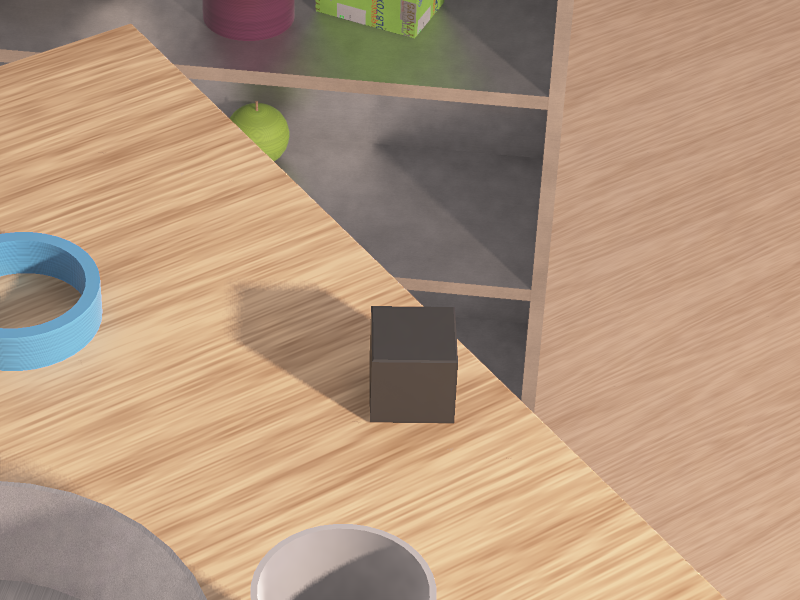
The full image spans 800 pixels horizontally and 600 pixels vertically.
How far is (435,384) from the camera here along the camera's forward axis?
1.188m

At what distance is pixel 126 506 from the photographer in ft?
3.783

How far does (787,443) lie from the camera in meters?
2.254

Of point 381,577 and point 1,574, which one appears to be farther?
point 1,574

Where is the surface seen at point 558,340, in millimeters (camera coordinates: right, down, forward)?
(166, 42, 2363)

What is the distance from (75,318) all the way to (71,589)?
0.601ft

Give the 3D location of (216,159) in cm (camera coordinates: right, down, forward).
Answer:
(-11.2, -8.6, 138.1)

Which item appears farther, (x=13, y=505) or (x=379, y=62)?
(x=379, y=62)

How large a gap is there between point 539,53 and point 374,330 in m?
0.829

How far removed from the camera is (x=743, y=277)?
2.452 m

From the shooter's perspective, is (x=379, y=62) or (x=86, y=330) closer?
(x=86, y=330)

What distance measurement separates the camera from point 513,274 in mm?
2084

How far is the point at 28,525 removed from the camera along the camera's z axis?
1.101 m

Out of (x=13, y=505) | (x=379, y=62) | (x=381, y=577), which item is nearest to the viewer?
(x=381, y=577)

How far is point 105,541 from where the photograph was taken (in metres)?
1.089

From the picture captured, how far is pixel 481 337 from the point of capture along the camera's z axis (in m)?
2.342

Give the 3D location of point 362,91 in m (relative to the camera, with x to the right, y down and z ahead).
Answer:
(-0.032, -0.180, 1.946)

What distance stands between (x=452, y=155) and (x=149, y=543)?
1187 mm

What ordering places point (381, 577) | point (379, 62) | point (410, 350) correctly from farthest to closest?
point (379, 62), point (410, 350), point (381, 577)

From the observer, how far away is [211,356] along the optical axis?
124.3 cm

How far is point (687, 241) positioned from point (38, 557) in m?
1.492

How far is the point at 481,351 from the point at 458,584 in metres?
1.210

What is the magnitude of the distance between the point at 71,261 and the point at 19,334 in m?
0.072
